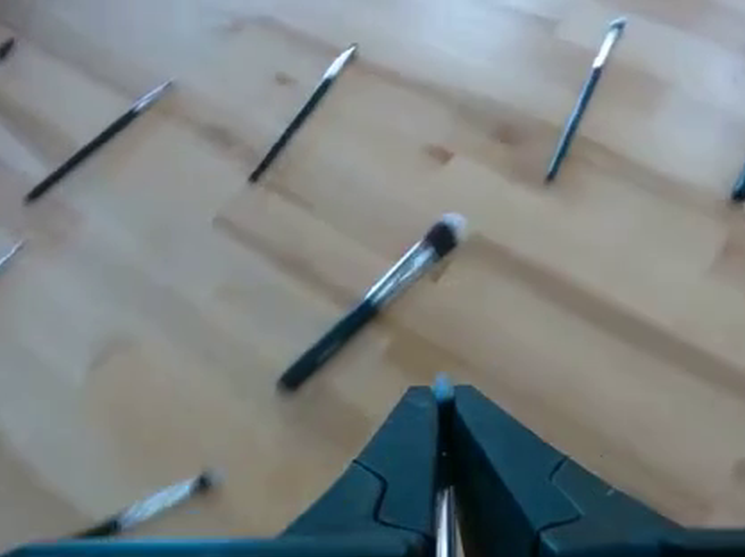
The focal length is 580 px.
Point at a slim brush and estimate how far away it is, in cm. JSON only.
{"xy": [442, 240], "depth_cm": 35.7}
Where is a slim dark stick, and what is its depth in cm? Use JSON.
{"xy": [4, 47], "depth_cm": 49.3}
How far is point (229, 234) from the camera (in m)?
0.39
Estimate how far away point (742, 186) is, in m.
0.35
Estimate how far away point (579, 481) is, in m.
0.07
